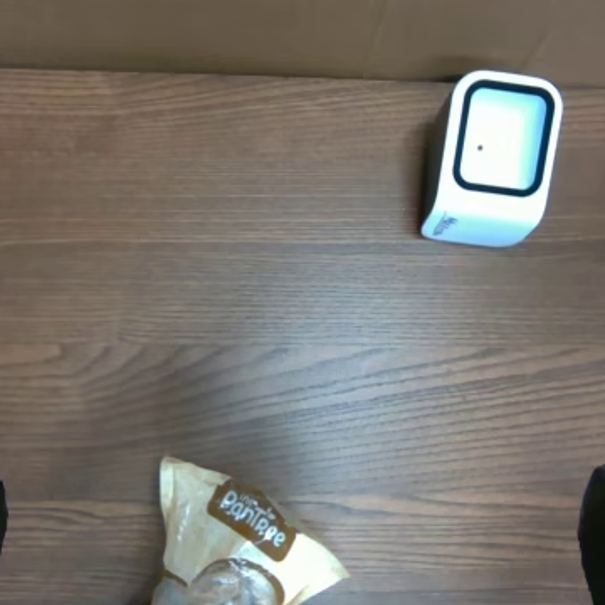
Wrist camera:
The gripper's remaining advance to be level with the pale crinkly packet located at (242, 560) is 0.192 meters.
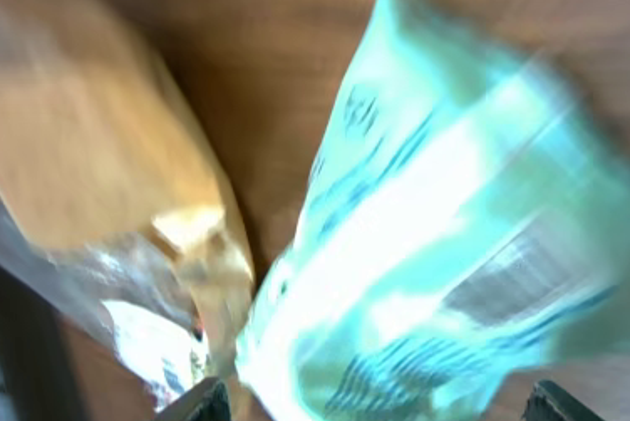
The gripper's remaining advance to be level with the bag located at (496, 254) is 0.013 meters.
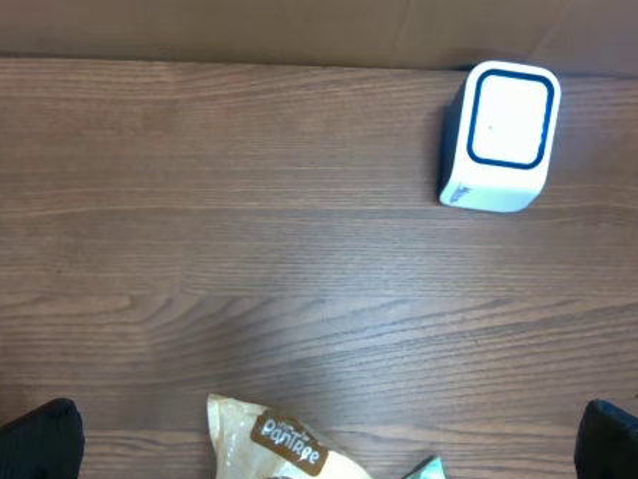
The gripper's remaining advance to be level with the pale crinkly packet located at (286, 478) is 0.193 meters.
